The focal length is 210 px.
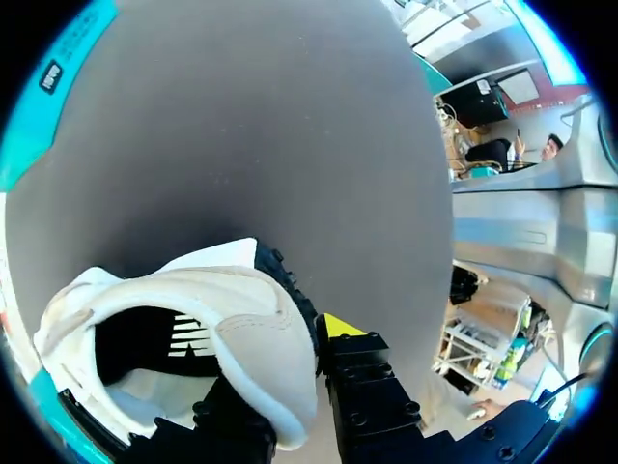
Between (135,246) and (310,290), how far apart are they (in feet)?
0.644

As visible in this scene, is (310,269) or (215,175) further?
(310,269)

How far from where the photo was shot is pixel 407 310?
0.879 feet

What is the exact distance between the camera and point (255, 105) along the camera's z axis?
18.0cm

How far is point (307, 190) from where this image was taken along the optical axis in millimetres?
206

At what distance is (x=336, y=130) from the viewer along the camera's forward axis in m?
0.210

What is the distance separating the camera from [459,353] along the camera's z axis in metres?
1.292

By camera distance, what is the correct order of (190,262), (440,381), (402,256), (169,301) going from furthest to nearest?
(440,381), (402,256), (190,262), (169,301)

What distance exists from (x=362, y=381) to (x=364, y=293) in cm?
18.6

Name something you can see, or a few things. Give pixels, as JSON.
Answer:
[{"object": "shoe", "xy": [194, 320]}]

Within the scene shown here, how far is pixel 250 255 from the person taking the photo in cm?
11.3

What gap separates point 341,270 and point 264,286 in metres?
0.155

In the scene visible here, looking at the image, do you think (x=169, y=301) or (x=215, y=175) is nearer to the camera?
(x=169, y=301)

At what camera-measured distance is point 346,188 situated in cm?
21.9

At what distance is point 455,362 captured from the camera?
132.3 cm

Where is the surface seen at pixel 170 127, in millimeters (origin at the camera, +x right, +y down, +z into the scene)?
(-142, -114, 155)

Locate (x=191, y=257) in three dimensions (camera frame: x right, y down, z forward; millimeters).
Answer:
(-70, 13, 110)

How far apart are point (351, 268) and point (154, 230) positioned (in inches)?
8.58
